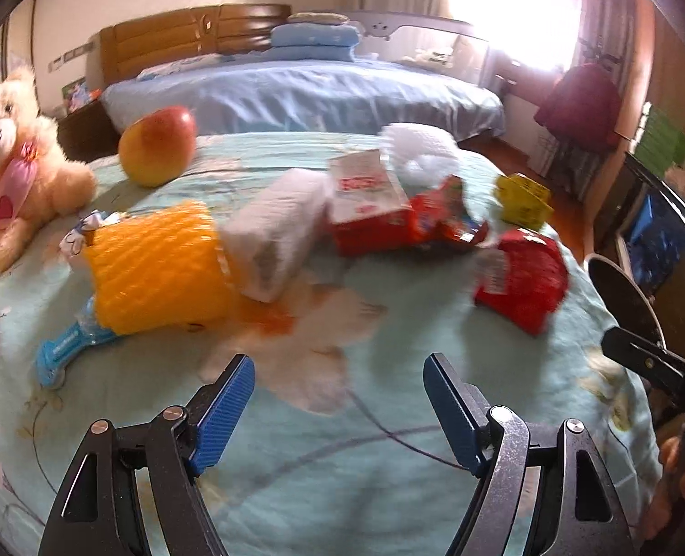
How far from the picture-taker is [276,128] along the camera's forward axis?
0.411m

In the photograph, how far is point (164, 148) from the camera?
213 mm

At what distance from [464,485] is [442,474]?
0.014m

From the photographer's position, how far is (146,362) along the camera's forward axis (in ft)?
0.402

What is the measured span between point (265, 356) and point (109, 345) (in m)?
0.101

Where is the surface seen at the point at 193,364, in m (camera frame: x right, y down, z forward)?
(-0.077, 0.045, 0.127)

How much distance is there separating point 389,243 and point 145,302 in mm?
142

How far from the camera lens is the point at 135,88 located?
0.743 meters

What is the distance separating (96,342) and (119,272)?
0.065 meters

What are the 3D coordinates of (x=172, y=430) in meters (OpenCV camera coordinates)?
(-0.048, 0.043, 0.060)

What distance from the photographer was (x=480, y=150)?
4.552ft

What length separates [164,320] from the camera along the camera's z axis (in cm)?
11.7

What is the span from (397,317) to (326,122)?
1.528ft

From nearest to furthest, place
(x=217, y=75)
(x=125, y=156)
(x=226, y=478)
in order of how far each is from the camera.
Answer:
(x=226, y=478) < (x=125, y=156) < (x=217, y=75)

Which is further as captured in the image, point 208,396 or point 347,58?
point 347,58

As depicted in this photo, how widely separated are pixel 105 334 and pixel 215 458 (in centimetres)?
11.5

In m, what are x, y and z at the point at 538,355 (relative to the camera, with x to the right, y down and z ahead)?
(0.129, 0.050, 0.148)

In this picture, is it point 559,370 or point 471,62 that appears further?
point 471,62

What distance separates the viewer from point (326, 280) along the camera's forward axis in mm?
174

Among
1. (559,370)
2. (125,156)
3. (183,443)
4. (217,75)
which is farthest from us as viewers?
(217,75)

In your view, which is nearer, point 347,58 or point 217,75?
point 217,75

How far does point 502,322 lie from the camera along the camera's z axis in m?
0.164

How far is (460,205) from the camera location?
0.175 m
